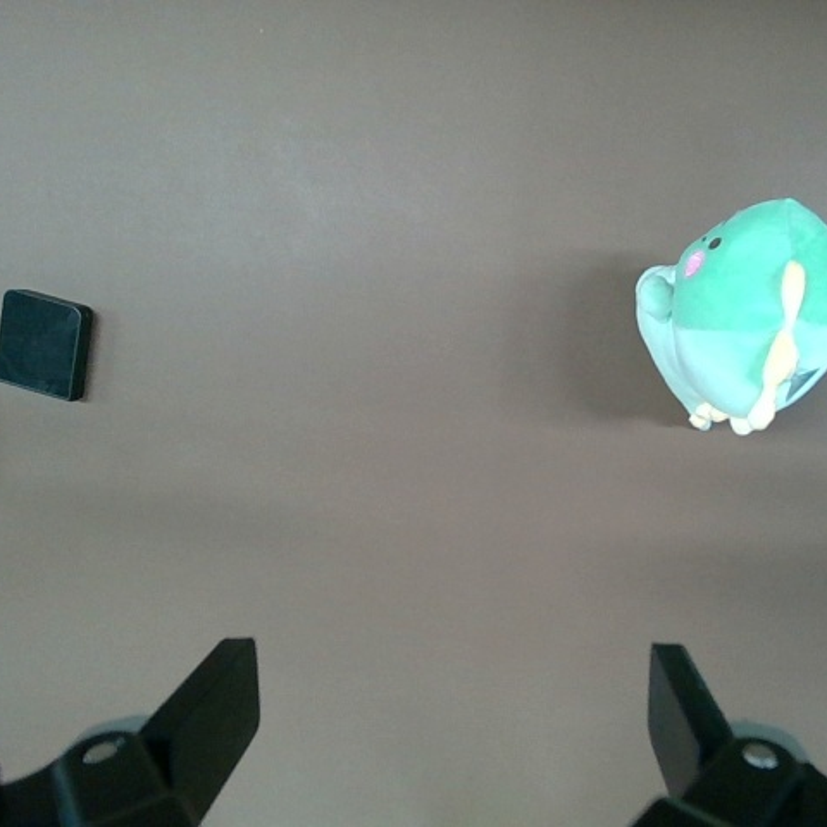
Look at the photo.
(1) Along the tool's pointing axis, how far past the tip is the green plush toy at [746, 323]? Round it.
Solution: 0.21m
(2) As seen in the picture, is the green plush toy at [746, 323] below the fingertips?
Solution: No
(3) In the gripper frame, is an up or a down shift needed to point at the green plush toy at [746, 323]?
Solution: Up
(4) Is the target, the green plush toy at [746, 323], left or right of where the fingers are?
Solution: Right
